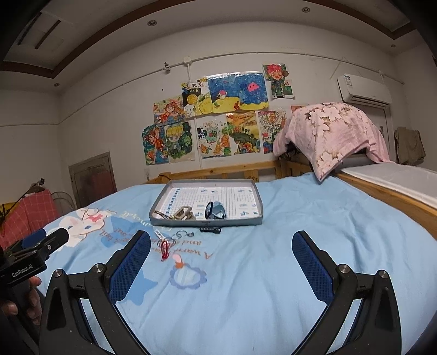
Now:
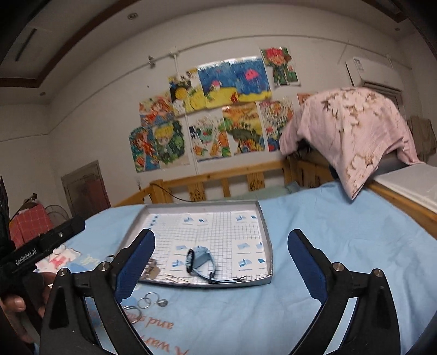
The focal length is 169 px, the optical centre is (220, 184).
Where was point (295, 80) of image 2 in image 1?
[290, 93]
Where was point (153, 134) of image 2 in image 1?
[165, 132]
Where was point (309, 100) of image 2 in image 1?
[296, 112]
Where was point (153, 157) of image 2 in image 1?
[163, 152]
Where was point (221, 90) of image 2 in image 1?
[226, 98]
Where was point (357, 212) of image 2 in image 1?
[323, 188]
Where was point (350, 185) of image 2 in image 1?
[319, 171]
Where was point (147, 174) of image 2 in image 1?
[156, 166]
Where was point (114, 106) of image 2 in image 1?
[129, 104]
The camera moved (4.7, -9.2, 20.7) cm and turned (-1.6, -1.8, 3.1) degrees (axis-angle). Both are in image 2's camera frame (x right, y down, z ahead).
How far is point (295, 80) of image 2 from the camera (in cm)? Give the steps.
In image 1: (290, 93)
Lens distortion: too large to triangulate
Estimated depth ≈ 102.1 cm
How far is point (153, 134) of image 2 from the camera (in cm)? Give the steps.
In image 1: (165, 132)
Lens distortion: too large to triangulate
Estimated depth ≈ 125.2 cm
